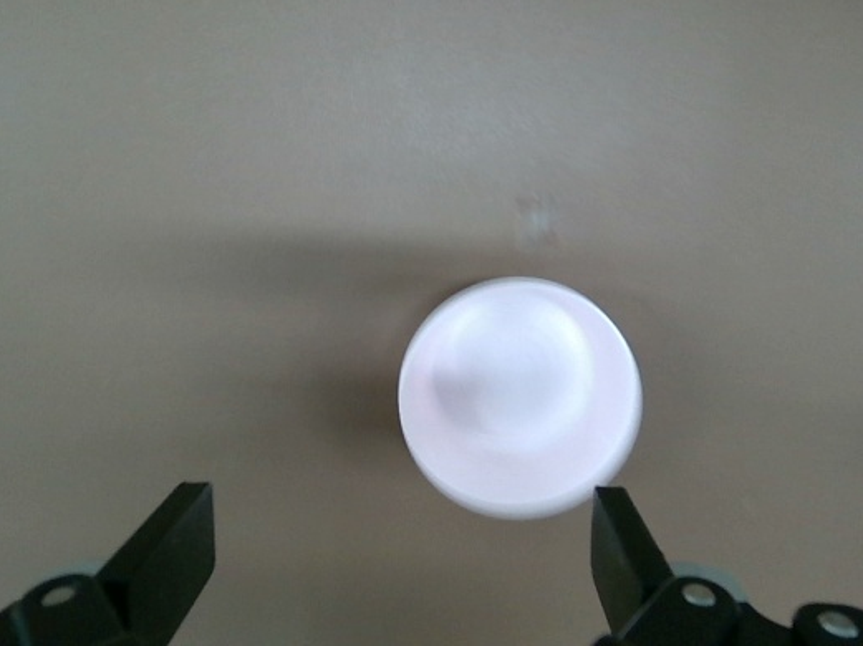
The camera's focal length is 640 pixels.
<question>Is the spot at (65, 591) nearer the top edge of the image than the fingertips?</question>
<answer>no</answer>
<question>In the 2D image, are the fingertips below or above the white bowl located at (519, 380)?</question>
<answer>below</answer>
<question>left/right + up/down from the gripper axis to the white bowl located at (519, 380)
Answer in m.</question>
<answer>right by 0.051 m / down by 0.024 m</answer>
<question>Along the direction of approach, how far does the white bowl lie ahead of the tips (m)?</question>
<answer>around 0.193 m</answer>
